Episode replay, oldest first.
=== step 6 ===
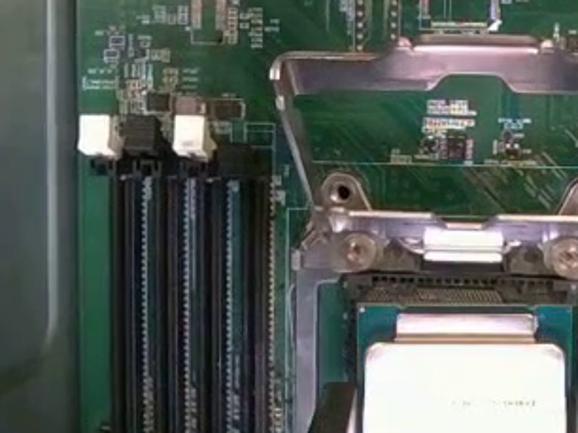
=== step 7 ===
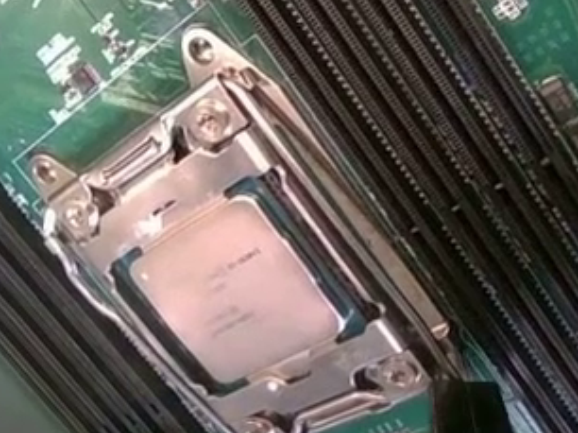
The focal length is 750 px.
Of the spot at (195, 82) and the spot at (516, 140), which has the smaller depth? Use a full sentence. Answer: Between the spot at (195, 82) and the spot at (516, 140), the one closer to the camera is the spot at (516, 140).
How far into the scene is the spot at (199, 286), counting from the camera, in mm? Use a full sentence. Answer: The spot at (199, 286) lies at roughly 173 mm from the camera.
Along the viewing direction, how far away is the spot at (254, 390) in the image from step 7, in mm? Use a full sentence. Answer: The spot at (254, 390) in the image from step 7 is at a depth of 183 mm.
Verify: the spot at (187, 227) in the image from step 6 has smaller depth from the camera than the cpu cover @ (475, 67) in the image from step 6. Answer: no
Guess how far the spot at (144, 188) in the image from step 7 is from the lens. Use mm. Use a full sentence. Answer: The camera is separated from the spot at (144, 188) in the image from step 7 by 169 mm.
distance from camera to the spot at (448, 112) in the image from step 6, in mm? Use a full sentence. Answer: The z-distance from the camera to the spot at (448, 112) in the image from step 6 is 163 mm.
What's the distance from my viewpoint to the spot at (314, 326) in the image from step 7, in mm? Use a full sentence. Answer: From the lens, the spot at (314, 326) in the image from step 7 is about 166 mm away.
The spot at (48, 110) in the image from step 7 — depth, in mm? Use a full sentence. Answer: The distance between the lens and the spot at (48, 110) in the image from step 7 is 178 mm.
